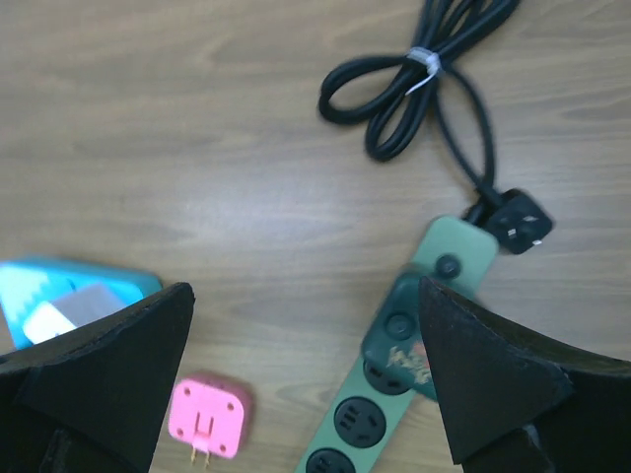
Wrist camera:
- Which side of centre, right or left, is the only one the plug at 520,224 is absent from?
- Left
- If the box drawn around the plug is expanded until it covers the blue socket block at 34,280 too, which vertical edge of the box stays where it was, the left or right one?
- Right
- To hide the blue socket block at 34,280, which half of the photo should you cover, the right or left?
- Left
